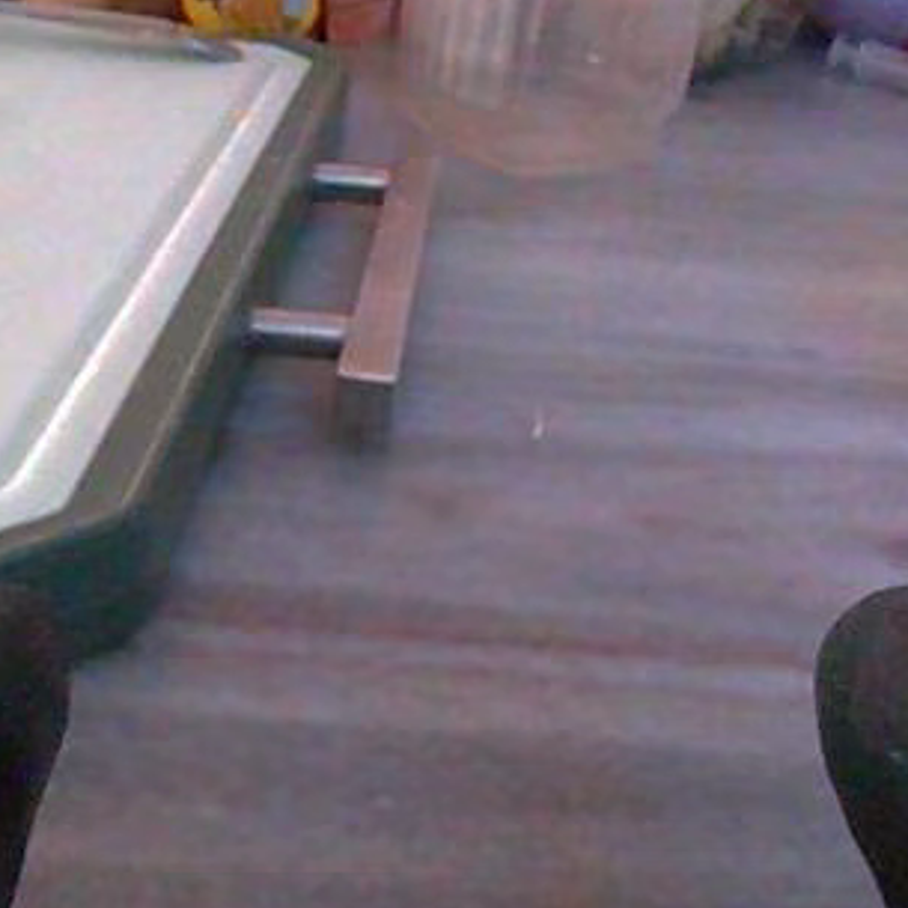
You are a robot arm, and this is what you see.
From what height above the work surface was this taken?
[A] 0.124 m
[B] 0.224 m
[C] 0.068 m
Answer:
A
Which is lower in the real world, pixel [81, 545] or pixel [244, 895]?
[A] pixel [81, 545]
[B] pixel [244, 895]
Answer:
B
